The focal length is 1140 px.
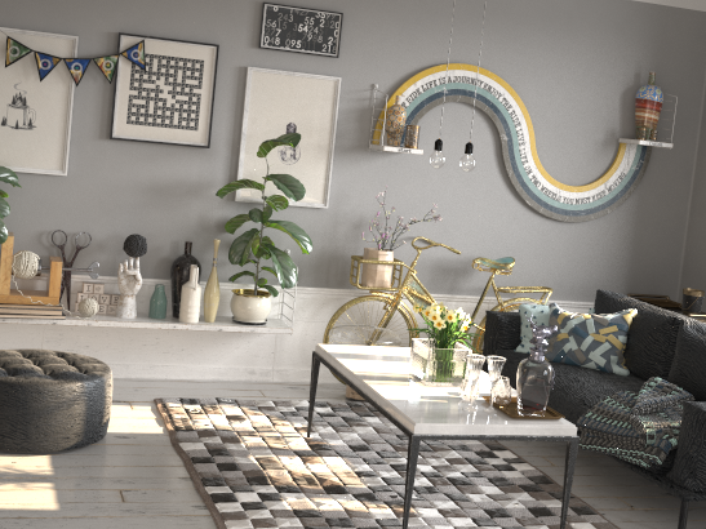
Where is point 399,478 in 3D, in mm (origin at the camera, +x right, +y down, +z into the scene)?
(217, 991, 5346)

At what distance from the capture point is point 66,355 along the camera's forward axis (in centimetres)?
575

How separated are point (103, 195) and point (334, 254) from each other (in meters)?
1.45

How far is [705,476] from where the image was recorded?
16.0ft

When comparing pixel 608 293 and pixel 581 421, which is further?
pixel 608 293

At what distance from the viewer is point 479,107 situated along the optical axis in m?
7.19

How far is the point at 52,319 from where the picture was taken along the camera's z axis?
6.34 meters

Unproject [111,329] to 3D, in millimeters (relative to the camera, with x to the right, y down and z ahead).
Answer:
(-1412, 379, 6745)

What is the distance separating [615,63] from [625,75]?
0.11 meters

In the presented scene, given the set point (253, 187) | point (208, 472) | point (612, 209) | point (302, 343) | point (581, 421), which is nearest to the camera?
point (208, 472)

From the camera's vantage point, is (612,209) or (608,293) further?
(612,209)

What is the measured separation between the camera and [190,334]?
6.89 m

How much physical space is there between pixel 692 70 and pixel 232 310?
3.52 m

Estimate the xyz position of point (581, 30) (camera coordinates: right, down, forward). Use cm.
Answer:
(149, -153, 736)

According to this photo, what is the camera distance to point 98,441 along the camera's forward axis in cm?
550

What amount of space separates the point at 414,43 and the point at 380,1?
0.34 m

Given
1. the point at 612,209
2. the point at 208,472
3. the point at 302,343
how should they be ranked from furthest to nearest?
1. the point at 612,209
2. the point at 302,343
3. the point at 208,472

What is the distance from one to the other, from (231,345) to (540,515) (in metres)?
2.57

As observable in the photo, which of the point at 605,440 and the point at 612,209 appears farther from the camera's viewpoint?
the point at 612,209

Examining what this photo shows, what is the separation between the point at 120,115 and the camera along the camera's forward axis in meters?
6.55

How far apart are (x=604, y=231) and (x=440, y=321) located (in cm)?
291

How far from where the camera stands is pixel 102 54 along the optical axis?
6.49 meters

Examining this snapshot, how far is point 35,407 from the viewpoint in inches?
203
